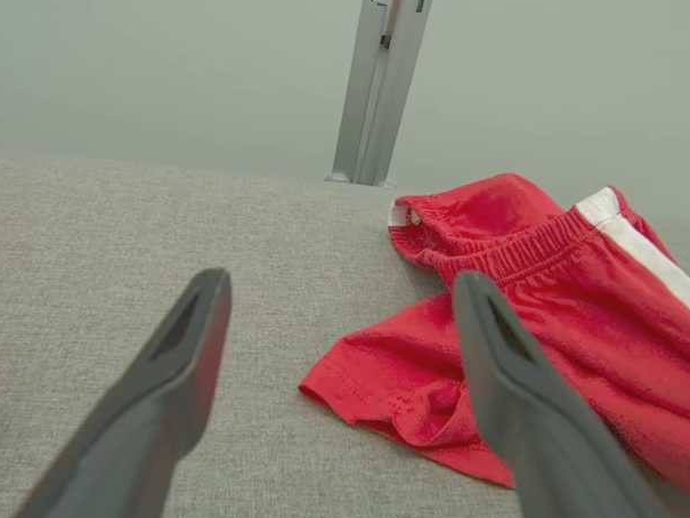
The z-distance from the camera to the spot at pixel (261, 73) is 695 millimetres.
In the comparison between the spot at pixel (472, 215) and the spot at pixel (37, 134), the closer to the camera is the spot at pixel (472, 215).
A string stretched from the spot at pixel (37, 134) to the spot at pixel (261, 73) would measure 295 millimetres.
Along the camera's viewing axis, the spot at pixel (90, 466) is 64 millimetres out.
